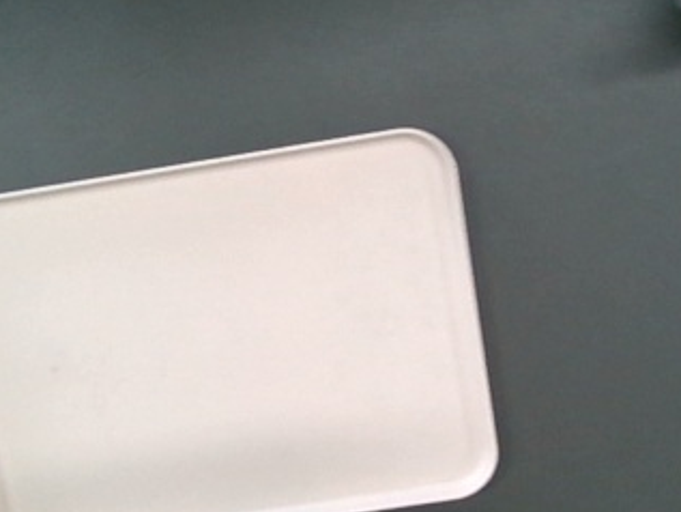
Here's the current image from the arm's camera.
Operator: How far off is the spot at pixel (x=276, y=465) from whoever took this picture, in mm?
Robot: In this image, the depth of the spot at pixel (x=276, y=465) is roughly 607 mm.
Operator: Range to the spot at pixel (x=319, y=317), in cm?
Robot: In camera coordinates, the spot at pixel (x=319, y=317) has a depth of 59.4 cm.
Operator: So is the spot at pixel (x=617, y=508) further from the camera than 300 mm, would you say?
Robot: yes
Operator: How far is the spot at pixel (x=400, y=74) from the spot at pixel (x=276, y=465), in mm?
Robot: Measured point to point, the spot at pixel (x=400, y=74) and the spot at pixel (x=276, y=465) are 294 mm apart.
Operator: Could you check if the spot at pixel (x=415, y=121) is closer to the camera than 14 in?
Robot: no
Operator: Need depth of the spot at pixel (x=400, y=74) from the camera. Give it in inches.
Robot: Relative to the camera, the spot at pixel (x=400, y=74) sits at a depth of 22.6 in.
